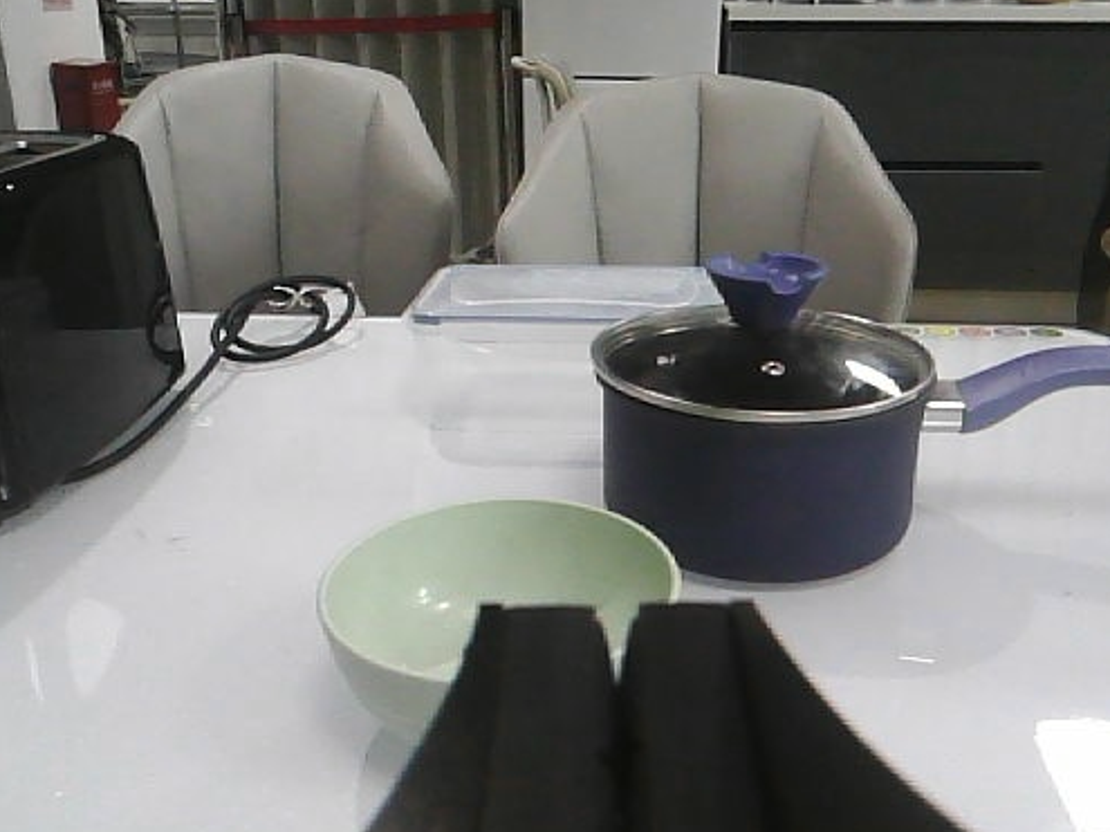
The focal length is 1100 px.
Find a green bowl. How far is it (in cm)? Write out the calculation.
Pixel: (402, 597)
Opposite edges: (334, 656), (651, 536)
Span in the image = √((651 − 334)² + (656 − 536)²) = 339 px
Actual span ≈ 13.6 cm
Depth = focal length × actual span / span in the image = 1100 × 13.6 / 339 = 44.1 cm
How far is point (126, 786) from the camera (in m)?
0.400
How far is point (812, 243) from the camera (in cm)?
132.6
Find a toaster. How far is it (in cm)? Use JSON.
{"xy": [32, 335], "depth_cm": 58.3}
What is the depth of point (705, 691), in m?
0.100
